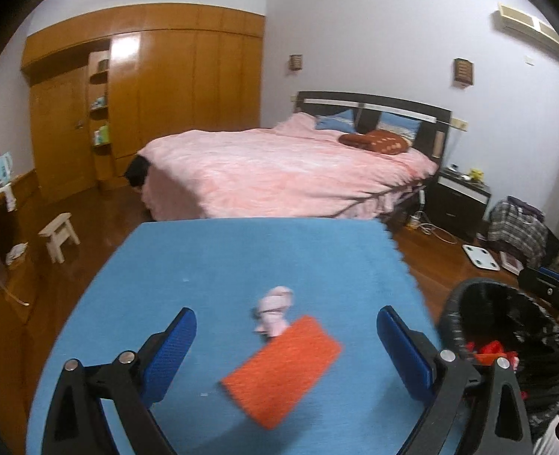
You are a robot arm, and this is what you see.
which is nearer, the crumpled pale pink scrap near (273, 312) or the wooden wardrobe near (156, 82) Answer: The crumpled pale pink scrap.
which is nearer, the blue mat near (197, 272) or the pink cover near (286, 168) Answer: The blue mat.
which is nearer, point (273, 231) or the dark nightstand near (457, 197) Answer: Point (273, 231).
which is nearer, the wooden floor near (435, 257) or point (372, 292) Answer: Point (372, 292).
